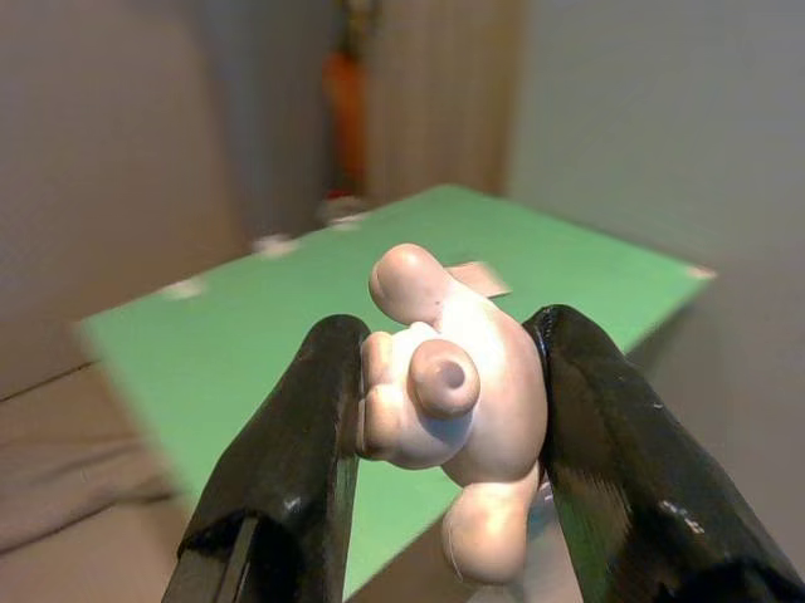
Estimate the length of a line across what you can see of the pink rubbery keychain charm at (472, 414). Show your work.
Actual size ~ 3.0 cm
Edges: (359, 409), (547, 418)
Apparent size = sqrt((547 - 359)**2 + (418 - 409)**2) = 188 px
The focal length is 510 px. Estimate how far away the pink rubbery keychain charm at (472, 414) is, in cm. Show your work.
Depth = focal length * actual size / apparent size = 510 * 3.0 / 188 = 8.1 cm
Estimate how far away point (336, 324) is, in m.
0.09
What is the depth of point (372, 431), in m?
0.08
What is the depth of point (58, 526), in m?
0.88
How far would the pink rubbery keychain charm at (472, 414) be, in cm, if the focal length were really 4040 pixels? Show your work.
Depth = focal length * actual size / apparent size = 4040 * 3.0 / 188 = 64.5 cm
